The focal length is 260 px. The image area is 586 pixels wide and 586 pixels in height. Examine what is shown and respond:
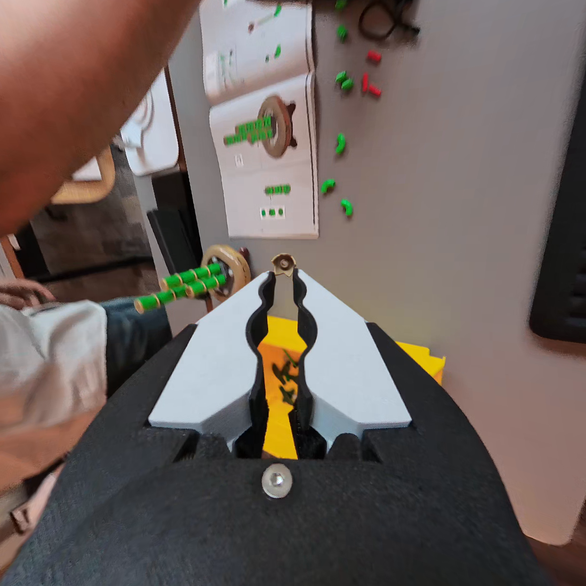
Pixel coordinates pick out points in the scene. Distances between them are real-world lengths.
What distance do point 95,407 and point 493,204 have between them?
2.345 ft

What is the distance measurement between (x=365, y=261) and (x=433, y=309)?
103mm

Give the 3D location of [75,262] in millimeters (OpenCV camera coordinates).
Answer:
(-2171, -308, 2566)

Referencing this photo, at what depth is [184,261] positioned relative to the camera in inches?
20.10

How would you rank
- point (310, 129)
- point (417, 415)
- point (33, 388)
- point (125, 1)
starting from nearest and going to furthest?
point (417, 415) < point (125, 1) < point (310, 129) < point (33, 388)

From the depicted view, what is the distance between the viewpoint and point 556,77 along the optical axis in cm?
23.1

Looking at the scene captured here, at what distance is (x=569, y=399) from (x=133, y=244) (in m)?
2.271

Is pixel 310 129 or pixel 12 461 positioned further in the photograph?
pixel 12 461

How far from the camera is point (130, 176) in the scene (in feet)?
5.582

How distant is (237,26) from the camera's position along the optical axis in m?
0.352

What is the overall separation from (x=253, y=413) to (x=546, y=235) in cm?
33.0

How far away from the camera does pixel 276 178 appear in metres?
0.388

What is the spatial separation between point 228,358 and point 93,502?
4.2 cm

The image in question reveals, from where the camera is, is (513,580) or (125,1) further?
(125,1)

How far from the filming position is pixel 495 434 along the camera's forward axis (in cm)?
34.0

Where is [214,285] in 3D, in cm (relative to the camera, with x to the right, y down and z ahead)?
(-12.5, -1.2, 41.5)

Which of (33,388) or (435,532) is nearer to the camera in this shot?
(435,532)

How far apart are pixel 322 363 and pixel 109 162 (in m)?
0.457

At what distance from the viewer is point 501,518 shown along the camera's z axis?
0.160 ft

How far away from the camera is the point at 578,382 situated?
0.925 ft

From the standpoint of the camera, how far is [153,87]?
454 millimetres

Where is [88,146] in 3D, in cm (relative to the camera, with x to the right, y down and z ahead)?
(-15.9, -11.3, 20.1)

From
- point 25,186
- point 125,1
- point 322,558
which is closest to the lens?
point 322,558
